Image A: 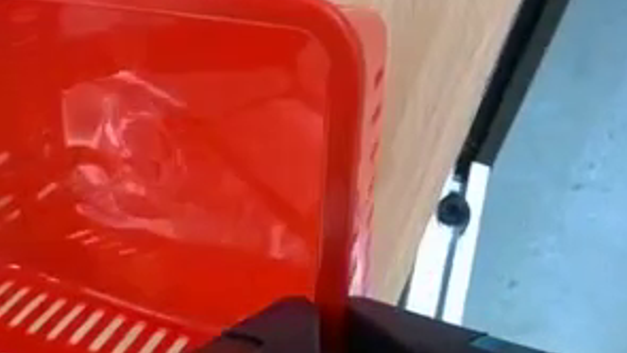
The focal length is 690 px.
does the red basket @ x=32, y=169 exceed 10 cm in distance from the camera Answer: yes
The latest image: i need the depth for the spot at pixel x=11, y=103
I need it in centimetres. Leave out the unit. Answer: 19.2
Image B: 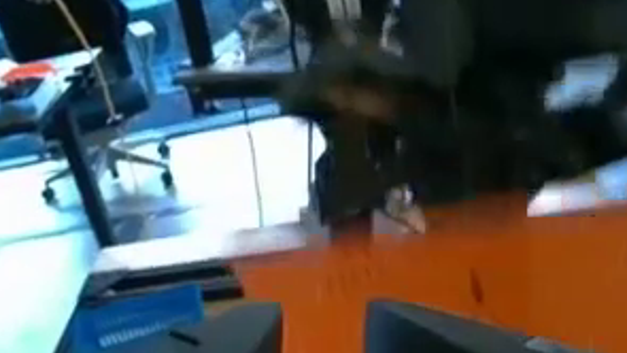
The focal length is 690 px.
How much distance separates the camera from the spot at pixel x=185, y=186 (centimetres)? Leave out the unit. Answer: 296.4
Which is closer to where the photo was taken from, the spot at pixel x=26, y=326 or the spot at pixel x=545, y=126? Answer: spot at pixel x=545, y=126
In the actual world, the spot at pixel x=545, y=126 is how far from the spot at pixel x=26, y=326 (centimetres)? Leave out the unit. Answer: 237.6
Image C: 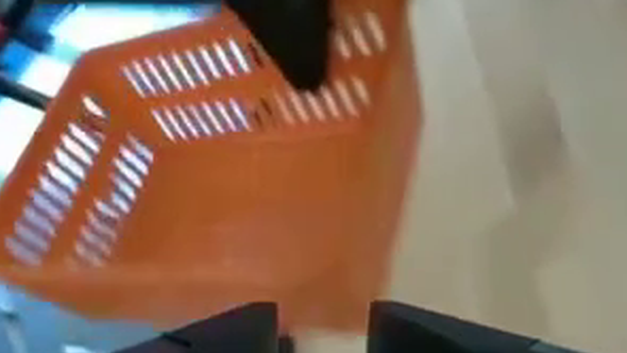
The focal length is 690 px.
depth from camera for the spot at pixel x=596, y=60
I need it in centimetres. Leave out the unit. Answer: 50.3
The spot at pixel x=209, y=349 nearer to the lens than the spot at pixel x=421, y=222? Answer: yes
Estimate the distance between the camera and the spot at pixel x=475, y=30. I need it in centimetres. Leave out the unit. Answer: 59.9
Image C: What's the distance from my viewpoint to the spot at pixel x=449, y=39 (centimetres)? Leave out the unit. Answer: 61.8
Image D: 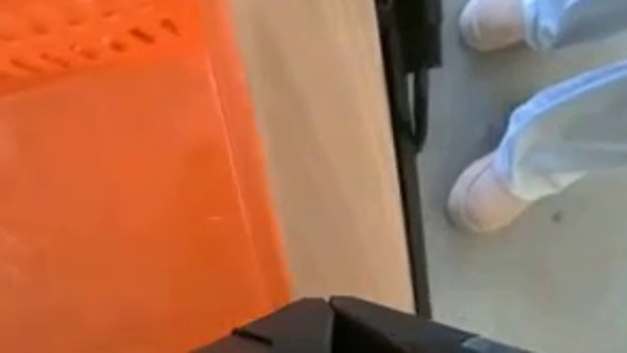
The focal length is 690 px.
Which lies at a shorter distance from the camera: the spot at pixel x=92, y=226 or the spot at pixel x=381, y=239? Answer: spot at pixel x=92, y=226
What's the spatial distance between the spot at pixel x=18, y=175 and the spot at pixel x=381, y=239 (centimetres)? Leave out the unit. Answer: 12.7
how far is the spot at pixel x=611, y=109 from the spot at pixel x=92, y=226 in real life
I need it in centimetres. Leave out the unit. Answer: 88.5
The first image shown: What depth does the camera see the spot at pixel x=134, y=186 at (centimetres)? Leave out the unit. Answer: 19.5
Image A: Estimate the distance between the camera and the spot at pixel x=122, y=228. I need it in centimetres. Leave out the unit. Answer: 20.0
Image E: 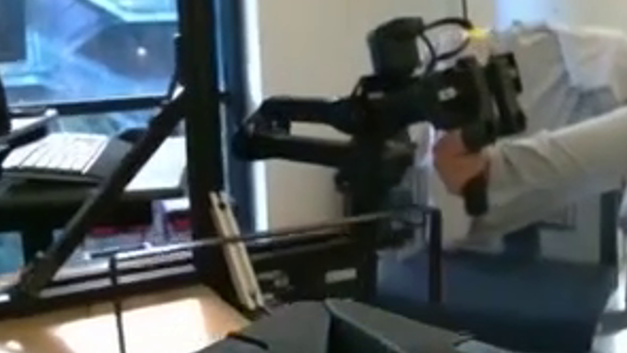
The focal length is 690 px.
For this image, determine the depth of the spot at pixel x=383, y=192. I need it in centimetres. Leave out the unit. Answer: 96.9
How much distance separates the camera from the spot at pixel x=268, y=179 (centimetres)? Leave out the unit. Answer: 339.1
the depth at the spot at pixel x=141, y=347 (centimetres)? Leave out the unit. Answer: 65.1
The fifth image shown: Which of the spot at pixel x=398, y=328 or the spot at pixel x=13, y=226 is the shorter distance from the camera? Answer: spot at pixel x=398, y=328
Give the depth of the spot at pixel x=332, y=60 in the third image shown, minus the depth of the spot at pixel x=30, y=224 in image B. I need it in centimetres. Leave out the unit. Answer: -277.2
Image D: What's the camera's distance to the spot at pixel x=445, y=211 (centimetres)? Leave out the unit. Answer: 114.3
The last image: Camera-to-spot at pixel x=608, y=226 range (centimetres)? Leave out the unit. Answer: 176.5
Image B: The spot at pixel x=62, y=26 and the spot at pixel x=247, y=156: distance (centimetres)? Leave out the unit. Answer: 96.3
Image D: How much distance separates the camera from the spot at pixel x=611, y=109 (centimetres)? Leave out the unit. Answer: 95.8
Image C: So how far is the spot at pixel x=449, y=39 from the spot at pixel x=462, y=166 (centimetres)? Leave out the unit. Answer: 12.7
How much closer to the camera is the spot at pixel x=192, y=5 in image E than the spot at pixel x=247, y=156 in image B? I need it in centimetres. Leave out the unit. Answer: 231.9
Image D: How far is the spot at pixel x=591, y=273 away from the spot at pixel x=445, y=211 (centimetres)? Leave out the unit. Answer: 30.4
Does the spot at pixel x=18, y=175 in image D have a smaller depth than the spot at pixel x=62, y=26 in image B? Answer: yes
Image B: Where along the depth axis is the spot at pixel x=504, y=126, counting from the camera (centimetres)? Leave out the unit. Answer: 29.5
